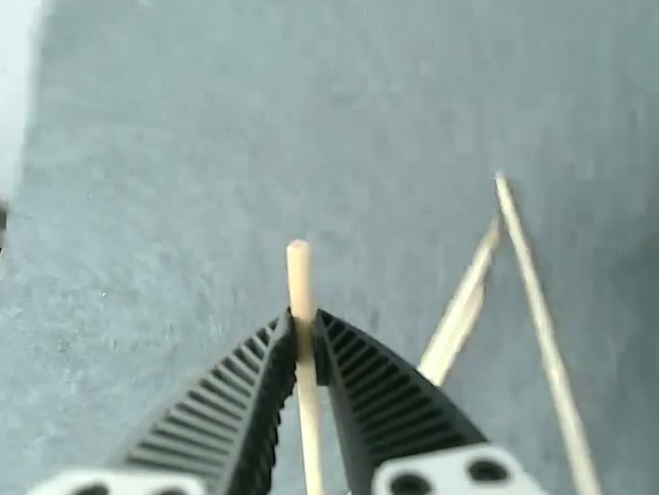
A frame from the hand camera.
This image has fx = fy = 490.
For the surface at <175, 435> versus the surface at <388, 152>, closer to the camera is the surface at <175, 435>.
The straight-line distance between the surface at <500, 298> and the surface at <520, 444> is 77 mm.
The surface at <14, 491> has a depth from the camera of 326 mm.
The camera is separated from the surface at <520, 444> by 261 mm.
